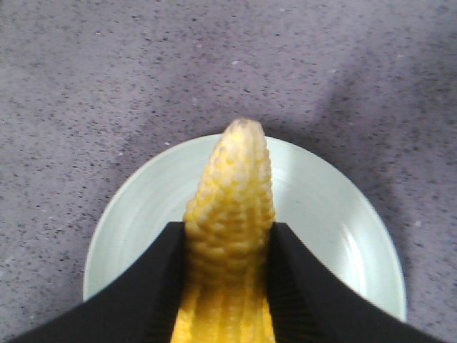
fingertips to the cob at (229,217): 22 mm.
